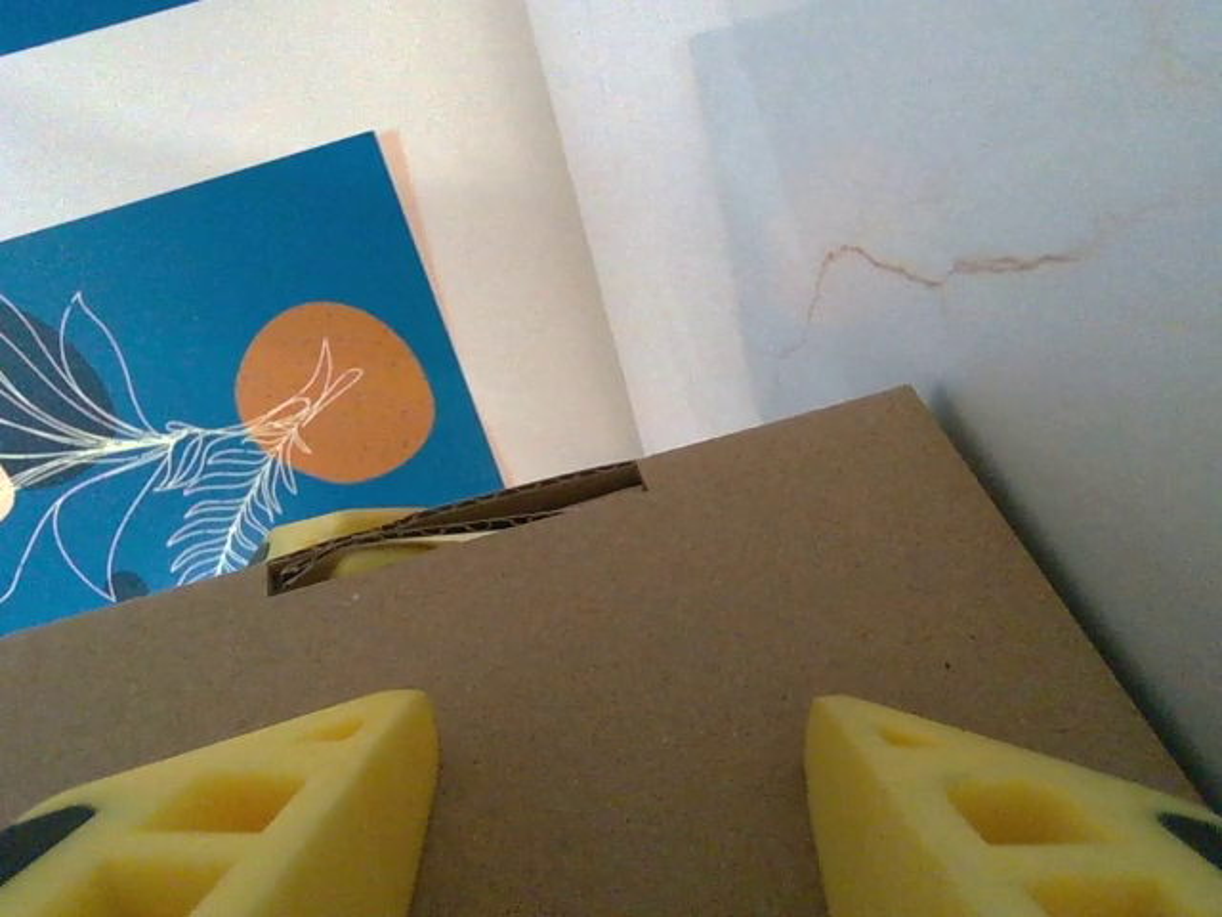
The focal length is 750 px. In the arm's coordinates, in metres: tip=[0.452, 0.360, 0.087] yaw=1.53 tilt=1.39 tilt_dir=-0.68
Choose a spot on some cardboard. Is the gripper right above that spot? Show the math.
Cardboard: pixel (621, 654)
Going straight down, the gripper lands at: (618, 726)
Error right in the picture: about -0.008 m
Error up in the picture: about -0.011 m, ignoring height (the point only appears above the landing spot because of the viewpoint)
Picture right, in the arm's axes = (cos(yaw), sin(yaw)) = (cos(1.53), sin(1.53)) = (0.041, 0.999)
Picture up, in the arm's axes = (-sin(yaw), cos(yaw)) = (-0.999, 0.041)
Move = error right * picture right + error up * picture up = -0.008 * (0.041, 0.999) + (-0.011) * (-0.999, 0.041) = (0.011, -0.008) m
Goal = tip + move = (0.452, 0.360) + (0.011, -0.008) = (0.463, 0.352) m
Distance to move = sqrt(0.011^2 + (-0.008)^2) = 0.014 m
Lined up (within 0.02 m)? 0.014 < 0.02, so yes
